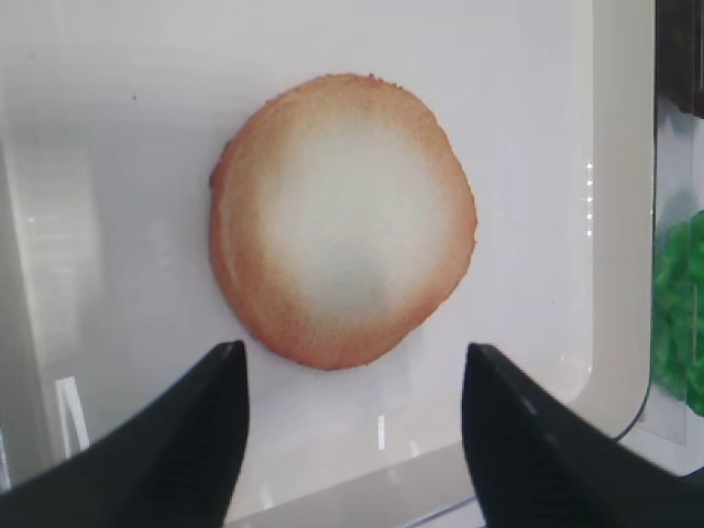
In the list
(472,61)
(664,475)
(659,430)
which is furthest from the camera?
(659,430)

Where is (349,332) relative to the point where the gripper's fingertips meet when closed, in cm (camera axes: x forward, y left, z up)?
(5.9, 0.2, -0.3)

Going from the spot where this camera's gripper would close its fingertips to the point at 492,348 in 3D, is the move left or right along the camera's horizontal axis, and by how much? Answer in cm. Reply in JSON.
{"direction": "right", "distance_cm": 2.8}

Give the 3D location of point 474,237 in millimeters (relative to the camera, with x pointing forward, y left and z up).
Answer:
(201, -45, 1)

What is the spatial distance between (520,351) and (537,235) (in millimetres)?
51

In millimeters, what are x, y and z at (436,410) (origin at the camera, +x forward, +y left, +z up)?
(220, -34, -69)

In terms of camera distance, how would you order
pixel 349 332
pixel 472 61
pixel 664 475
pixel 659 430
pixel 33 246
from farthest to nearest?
pixel 659 430 > pixel 472 61 > pixel 349 332 > pixel 33 246 > pixel 664 475

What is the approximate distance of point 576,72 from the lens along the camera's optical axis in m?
0.235

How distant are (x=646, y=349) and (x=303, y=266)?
0.169 meters

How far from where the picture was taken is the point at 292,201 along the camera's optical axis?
169mm

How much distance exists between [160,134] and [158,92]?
0.040 feet

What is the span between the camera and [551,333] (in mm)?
244

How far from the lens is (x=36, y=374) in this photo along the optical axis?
0.153 metres

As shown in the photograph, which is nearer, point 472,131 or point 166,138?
point 166,138

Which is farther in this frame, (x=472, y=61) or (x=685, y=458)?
(x=685, y=458)

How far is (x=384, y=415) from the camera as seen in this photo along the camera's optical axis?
208mm

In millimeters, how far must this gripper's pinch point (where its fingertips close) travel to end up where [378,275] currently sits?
65

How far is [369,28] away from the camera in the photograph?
18.9 cm

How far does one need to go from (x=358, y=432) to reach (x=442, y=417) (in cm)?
3.9

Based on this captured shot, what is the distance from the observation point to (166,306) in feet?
0.550

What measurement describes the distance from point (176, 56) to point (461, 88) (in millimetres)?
106

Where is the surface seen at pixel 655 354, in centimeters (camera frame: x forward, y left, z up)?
(27.0, -15.0, -5.7)

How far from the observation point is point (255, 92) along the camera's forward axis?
0.568 feet

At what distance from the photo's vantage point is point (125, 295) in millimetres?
162

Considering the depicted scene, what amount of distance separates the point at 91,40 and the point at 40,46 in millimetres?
13

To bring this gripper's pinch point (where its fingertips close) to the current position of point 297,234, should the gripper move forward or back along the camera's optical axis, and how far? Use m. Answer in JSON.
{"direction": "forward", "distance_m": 0.049}
